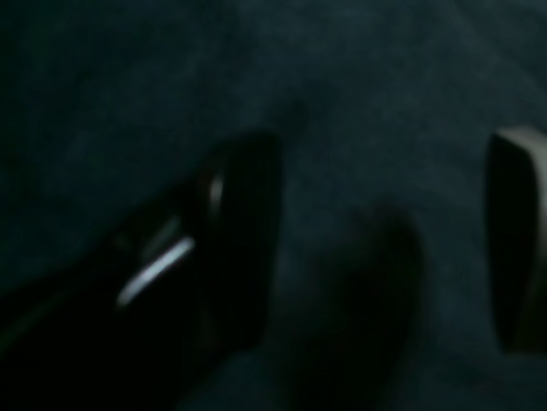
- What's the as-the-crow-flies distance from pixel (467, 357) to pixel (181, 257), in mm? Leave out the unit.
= 96
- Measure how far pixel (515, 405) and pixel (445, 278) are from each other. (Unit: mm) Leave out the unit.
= 45
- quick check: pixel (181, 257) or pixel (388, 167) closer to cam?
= pixel (181, 257)
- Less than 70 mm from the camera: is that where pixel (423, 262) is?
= no
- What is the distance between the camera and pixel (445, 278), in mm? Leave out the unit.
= 144
